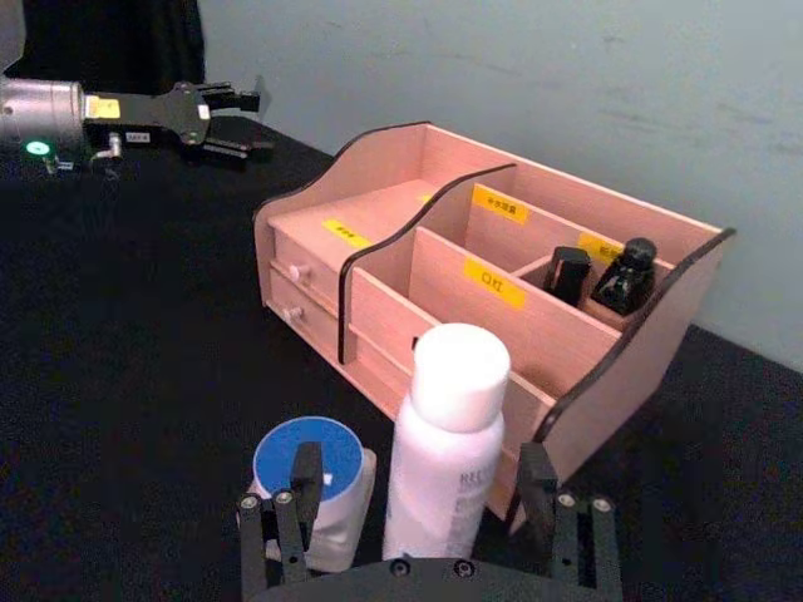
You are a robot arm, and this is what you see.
- the white cap est. width: 3.3 centimeters
- farther from lens, the blue lid or the white cap: The blue lid
